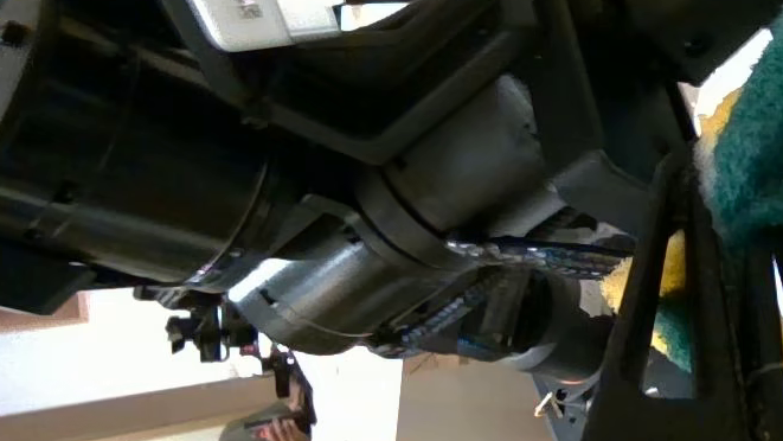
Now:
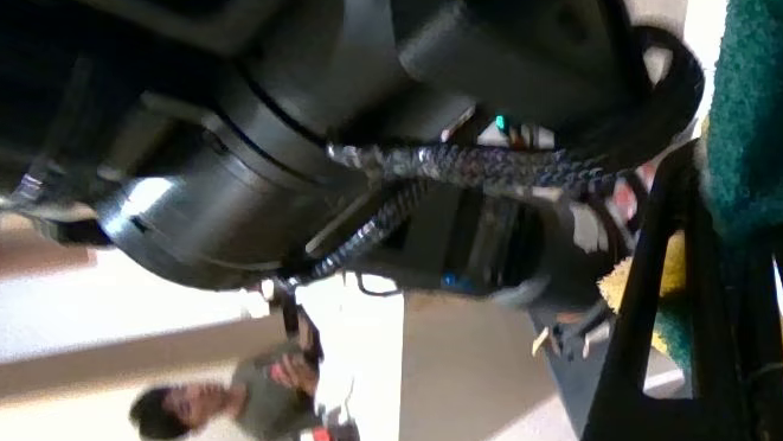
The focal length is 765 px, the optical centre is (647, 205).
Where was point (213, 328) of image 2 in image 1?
[203, 389]
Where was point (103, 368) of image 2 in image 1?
[89, 428]
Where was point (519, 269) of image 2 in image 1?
[527, 334]
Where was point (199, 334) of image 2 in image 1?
[189, 395]
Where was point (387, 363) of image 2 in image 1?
[383, 426]
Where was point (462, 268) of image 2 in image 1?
[475, 332]
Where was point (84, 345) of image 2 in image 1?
[71, 403]
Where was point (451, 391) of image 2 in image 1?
out of view
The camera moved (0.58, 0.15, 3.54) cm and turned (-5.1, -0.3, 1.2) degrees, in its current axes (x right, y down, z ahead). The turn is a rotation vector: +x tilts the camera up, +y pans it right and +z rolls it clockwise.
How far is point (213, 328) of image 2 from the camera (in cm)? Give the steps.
Match in image 1: (203, 389)
Lens distortion: small
Corrected for the turn = (203, 389) rotated by (5.1, 0.3, -1.2) degrees = (219, 327)
Disparity in x = 219 - 213 = 6 px, too small to triangulate
Depth ≈ 334.7 cm
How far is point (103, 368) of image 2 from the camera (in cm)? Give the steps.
Match in image 1: (89, 428)
Lens distortion: small
Corrected for the turn = (89, 428) rotated by (5.1, 0.3, -1.2) degrees = (111, 366)
Disparity in x = 111 - 103 = 8 px, too small to triangulate
Depth ≈ 307.9 cm
